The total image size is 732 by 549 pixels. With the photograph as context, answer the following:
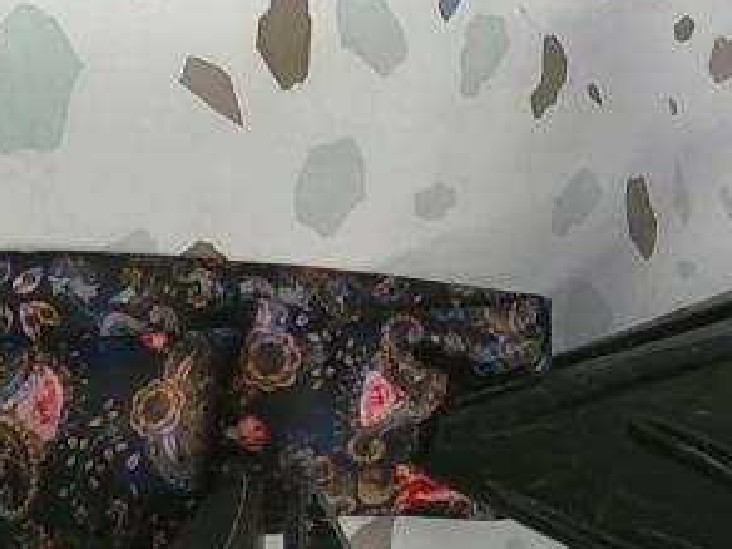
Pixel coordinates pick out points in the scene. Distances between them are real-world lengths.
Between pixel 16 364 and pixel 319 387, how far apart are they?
0.148 ft

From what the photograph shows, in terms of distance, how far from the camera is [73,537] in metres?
0.125

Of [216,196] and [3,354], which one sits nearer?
[3,354]

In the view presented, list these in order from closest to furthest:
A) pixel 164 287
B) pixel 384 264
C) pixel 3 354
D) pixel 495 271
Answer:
1. pixel 3 354
2. pixel 164 287
3. pixel 384 264
4. pixel 495 271

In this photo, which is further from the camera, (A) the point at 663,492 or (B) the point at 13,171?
(A) the point at 663,492

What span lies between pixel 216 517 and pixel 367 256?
0.237 ft

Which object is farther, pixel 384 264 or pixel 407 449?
pixel 384 264

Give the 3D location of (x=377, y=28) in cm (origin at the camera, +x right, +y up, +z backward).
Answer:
(0.2, 4.6, -18.6)

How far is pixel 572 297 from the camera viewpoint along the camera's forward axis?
0.745 ft

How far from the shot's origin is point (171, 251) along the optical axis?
15.5cm

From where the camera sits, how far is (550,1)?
0.222m

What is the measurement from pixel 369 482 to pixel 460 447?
0.054ft

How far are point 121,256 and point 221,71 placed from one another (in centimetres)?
3.7

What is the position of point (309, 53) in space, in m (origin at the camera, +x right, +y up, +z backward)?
(-0.010, 0.039, -0.175)

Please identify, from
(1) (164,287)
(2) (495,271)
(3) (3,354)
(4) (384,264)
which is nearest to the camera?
(3) (3,354)

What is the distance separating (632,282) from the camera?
244 millimetres

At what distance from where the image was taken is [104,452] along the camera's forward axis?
0.130 meters

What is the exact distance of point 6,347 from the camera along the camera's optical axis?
127 millimetres

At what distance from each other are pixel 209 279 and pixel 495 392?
1.98 inches

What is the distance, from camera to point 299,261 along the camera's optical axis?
0.172 m

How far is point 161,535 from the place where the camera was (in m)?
0.114

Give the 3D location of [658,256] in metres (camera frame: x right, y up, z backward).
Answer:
(0.074, 0.004, -0.252)

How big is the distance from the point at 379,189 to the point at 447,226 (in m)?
0.020
